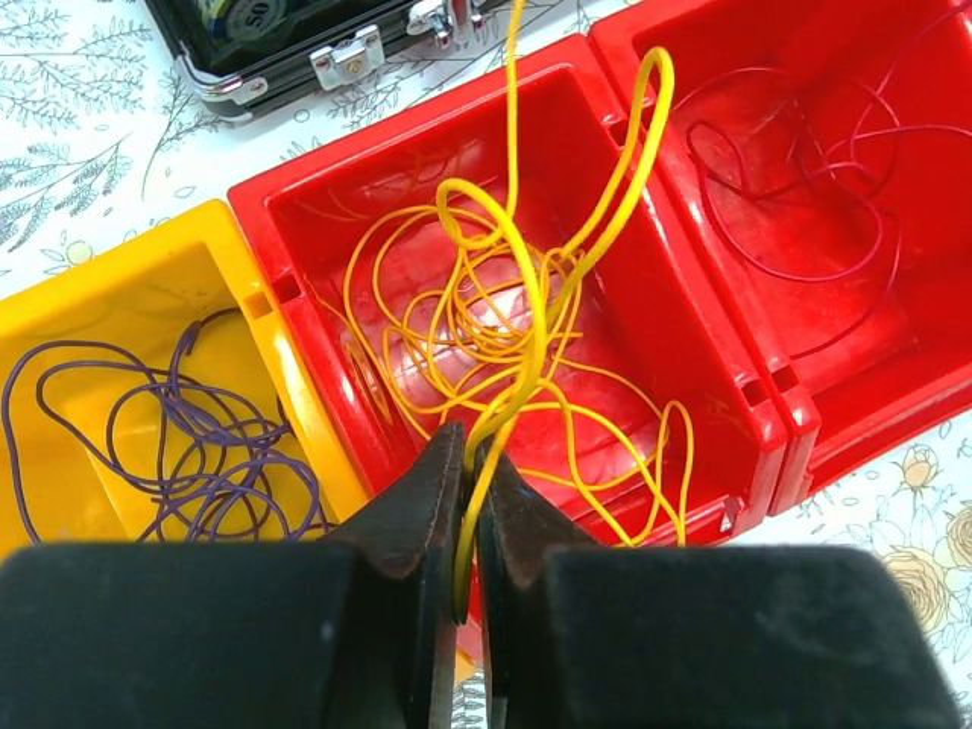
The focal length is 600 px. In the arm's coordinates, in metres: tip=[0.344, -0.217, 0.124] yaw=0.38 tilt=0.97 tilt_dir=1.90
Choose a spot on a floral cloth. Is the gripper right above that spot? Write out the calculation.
Floral cloth: pixel (110, 151)
Going straight down, the gripper lands at: (468, 442)
Error right in the picture: about -0.147 m
Error up in the picture: about 0.119 m
Picture right, in the arm's axes = (cos(yaw), sin(yaw)) = (cos(0.38), sin(0.38)) = (0.929, 0.371)
Picture up, in the arm's axes = (-sin(yaw), cos(yaw)) = (-0.371, 0.929)
Move = error right * picture right + error up * picture up = -0.147 * (0.929, 0.371) + 0.119 * (-0.371, 0.929) = (-0.181, 0.056) m
Goal = tip + move = (0.344, -0.217) + (-0.181, 0.056) = (0.163, -0.161) m
Distance to move = sqrt((-0.181)^2 + 0.056^2) = 0.189 m
Lined up (within 0.02 m)? 0.189 >= 0.02, so no
